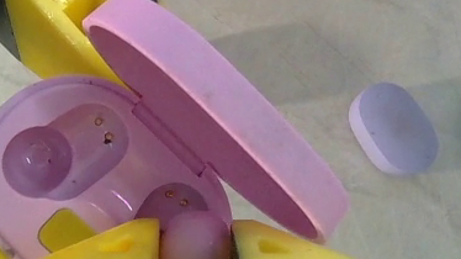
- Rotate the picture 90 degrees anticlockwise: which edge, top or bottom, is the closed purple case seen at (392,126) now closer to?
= top
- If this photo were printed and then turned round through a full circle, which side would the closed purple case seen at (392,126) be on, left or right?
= right
